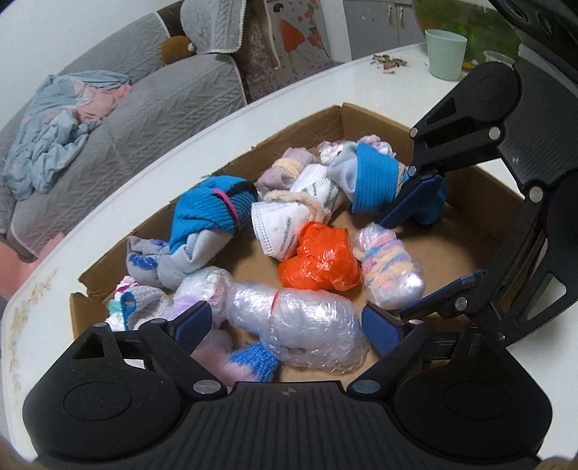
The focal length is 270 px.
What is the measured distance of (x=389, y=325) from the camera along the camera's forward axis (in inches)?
4.26

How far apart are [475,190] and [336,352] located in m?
0.153

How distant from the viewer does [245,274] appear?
202 mm

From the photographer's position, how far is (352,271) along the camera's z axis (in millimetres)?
157

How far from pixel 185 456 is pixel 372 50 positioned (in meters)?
1.522

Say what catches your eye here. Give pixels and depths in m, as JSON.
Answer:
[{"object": "white bench", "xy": [253, 112], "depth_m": 0.355}, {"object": "orange bag ball", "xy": [320, 259], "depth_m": 0.158}, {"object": "cardboard box", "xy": [481, 188], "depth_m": 0.159}]

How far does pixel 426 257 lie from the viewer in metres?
0.177

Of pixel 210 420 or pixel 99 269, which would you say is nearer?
pixel 210 420

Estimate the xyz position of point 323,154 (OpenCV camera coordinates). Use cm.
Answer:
(2.8, -7.8, 21.7)

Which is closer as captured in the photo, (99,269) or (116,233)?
(99,269)

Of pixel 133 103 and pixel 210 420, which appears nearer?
pixel 210 420

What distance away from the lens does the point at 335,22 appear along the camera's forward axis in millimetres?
1060

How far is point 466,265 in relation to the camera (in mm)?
165

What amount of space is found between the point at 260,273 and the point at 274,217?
0.047 metres

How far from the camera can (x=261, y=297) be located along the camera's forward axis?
148 mm

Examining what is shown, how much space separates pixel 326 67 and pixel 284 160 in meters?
1.481

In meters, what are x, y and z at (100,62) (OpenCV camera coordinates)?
(-0.895, -0.876, 0.813)

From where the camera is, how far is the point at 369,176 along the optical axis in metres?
0.165
